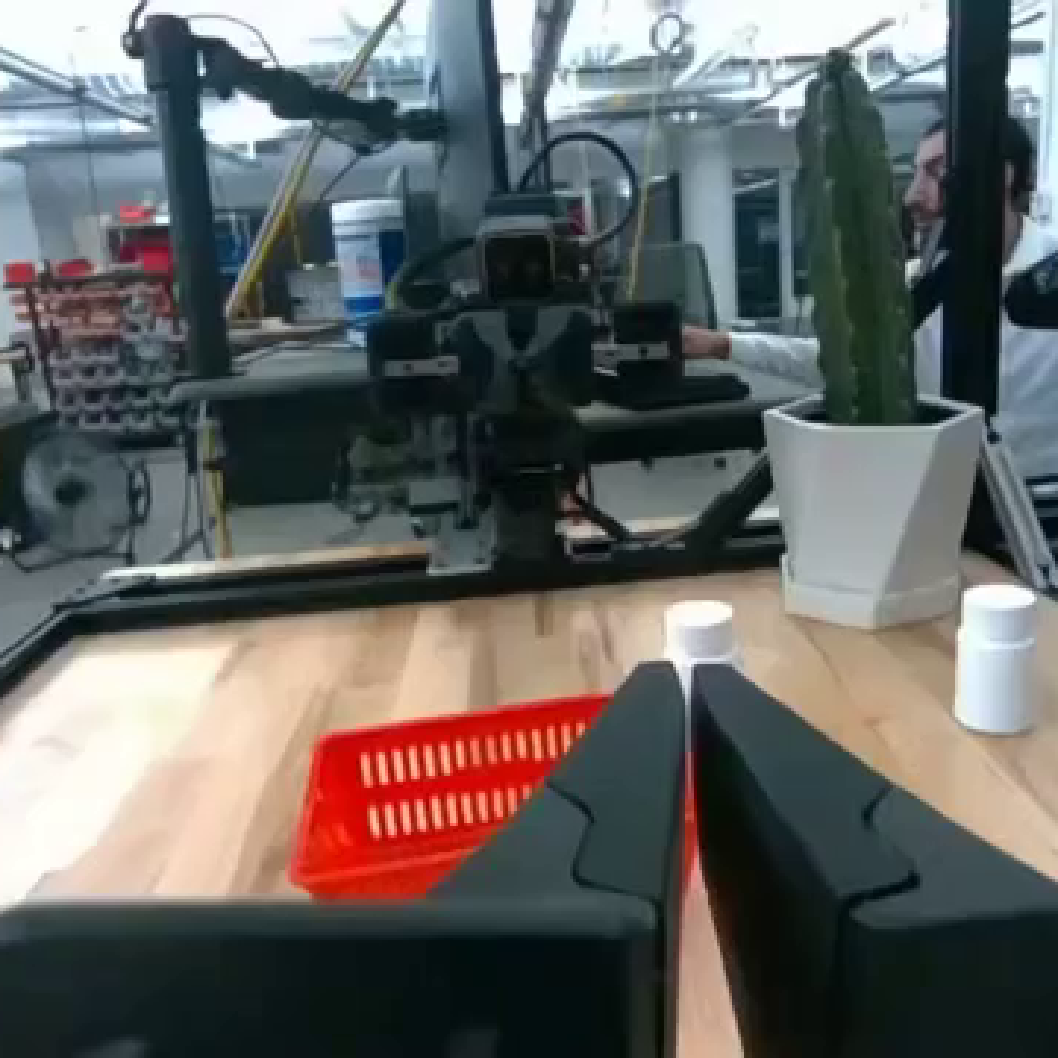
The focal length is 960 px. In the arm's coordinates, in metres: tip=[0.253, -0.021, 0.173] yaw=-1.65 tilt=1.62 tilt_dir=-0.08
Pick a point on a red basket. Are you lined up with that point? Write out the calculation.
Red basket: at (418, 783)
Going straight down, the gripper lands: below the image
Error right in the image: about -0.099 m
Error up in the image: about 0.258 m
Image right, in the arm's axes = (cos(yaw), sin(yaw)) = (cos(-1.65), sin(-1.65)) = (-0.079, -0.997)
Image up, in the arm's axes = (-sin(yaw), cos(yaw)) = (0.997, -0.079)
Move = error right * image right + error up * image up = -0.099 * (-0.079, -0.997) + 0.258 * (0.997, -0.079) = (0.265, 0.078) m
Target = tip + move = (0.253, -0.021) + (0.265, 0.078) = (0.518, 0.057) m
Distance to move = sqrt(0.265^2 + 0.078^2) = 0.276 m
Lined up (within 0.02 m)? 0.276 >= 0.02, so no
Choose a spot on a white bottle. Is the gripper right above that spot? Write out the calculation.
White bottle: at (997, 603)
Going straight down, the gripper lands: below the image
Error right in the image: about 0.181 m
Error up in the image: about 0.347 m
Image right, in the arm's axes = (cos(yaw), sin(yaw)) = (cos(-1.65), sin(-1.65)) = (-0.079, -0.997)
Image up, in the arm's axes = (-sin(yaw), cos(yaw)) = (0.997, -0.079)
Move = error right * image right + error up * image up = 0.181 * (-0.079, -0.997) + 0.347 * (0.997, -0.079) = (0.332, -0.208) m
Target = tip + move = (0.253, -0.021) + (0.332, -0.208) = (0.585, -0.229) m
Distance to move = sqrt(0.332^2 + (-0.208)^2) = 0.392 m
Lined up (within 0.02 m)? 0.392 >= 0.02, so no
